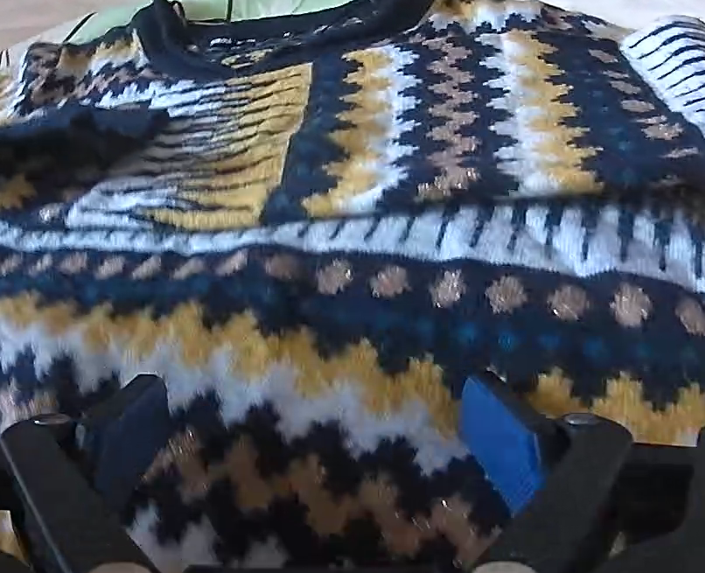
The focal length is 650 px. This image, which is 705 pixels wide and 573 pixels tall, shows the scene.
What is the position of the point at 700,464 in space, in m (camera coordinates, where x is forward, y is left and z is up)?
(0.077, -0.047, -0.025)

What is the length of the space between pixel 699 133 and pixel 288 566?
0.170 m

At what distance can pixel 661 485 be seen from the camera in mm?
80

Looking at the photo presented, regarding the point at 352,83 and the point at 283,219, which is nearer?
the point at 283,219

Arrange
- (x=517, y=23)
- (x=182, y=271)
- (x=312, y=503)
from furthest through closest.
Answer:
(x=517, y=23) > (x=182, y=271) > (x=312, y=503)

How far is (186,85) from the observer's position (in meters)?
0.301

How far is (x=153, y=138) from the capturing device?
0.870ft

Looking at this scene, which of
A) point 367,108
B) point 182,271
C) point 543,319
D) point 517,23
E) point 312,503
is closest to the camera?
point 312,503

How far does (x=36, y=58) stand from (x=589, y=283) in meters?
0.357

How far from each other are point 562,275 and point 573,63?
0.395ft

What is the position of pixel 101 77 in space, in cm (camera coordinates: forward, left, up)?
(33.8, 14.4, 11.9)

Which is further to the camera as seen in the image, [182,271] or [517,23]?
[517,23]

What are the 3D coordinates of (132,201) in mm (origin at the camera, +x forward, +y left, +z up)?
(234, 83, 32)

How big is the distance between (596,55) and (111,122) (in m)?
0.208

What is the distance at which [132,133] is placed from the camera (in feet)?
0.845

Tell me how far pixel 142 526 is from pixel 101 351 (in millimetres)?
58

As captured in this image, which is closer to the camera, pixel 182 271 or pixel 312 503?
pixel 312 503

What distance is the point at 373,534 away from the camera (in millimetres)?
127

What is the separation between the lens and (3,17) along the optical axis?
1.572 ft

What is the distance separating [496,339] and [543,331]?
1.2 cm

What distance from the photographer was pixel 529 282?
16.5cm

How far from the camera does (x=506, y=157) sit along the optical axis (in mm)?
198

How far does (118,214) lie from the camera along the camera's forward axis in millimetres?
231
